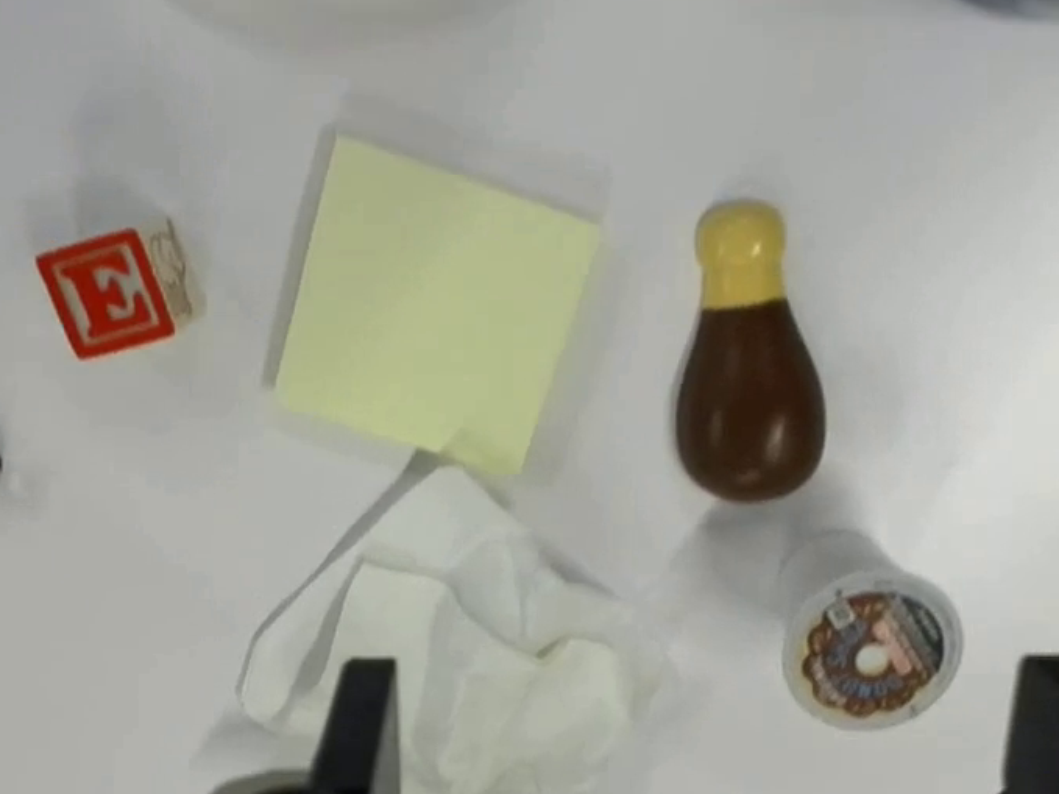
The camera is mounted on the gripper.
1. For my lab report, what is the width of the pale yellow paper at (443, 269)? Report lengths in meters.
around 0.078 m
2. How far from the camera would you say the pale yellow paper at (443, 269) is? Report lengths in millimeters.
around 324 mm
